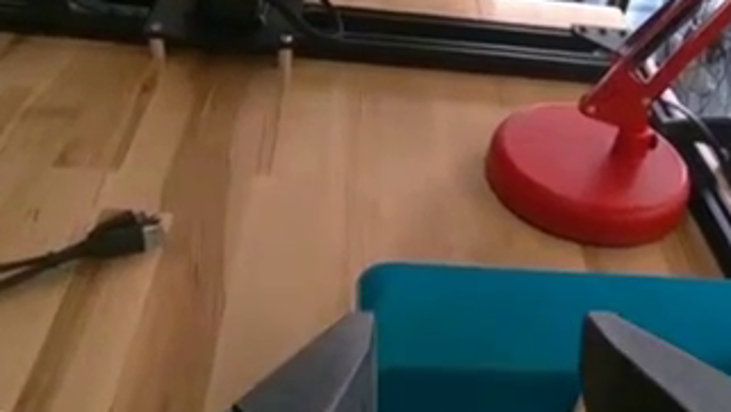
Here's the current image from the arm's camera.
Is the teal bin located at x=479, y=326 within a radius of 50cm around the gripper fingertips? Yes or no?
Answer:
Yes.
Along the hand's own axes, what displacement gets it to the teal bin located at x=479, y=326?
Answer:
2.0cm to the right, then 13.6cm down, then 24.7cm forward.
